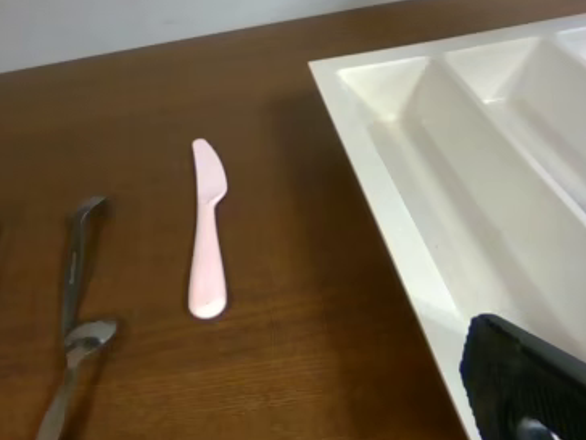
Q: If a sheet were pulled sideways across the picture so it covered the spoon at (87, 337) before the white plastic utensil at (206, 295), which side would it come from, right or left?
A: left
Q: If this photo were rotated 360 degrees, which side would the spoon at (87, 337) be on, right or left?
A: left
